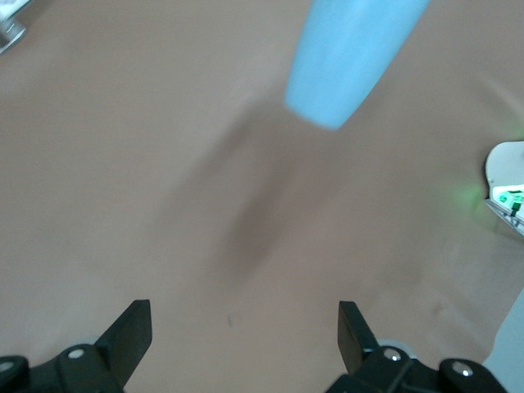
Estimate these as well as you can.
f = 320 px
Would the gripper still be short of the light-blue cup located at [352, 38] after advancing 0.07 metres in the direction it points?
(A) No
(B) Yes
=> (B) Yes
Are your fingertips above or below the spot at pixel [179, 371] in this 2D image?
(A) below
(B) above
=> (B) above
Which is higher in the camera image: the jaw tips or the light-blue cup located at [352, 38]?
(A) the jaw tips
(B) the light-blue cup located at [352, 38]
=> (B) the light-blue cup located at [352, 38]
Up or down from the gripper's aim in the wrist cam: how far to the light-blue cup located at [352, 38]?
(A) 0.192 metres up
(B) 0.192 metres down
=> (A) 0.192 metres up
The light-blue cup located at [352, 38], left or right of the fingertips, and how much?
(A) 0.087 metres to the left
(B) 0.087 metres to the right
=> (B) 0.087 metres to the right
